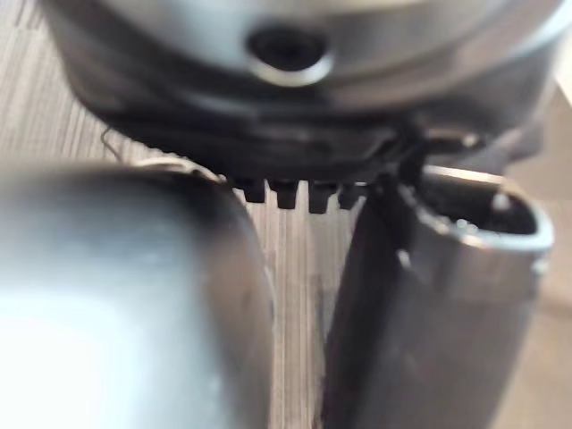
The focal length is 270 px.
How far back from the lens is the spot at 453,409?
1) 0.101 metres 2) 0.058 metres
2) 0.058 metres
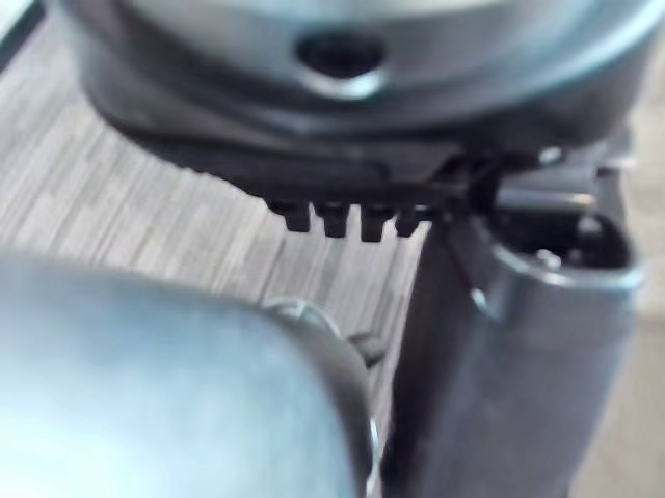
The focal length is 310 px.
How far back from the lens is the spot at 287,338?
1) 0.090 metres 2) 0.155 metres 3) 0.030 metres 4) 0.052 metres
1) 0.090 metres
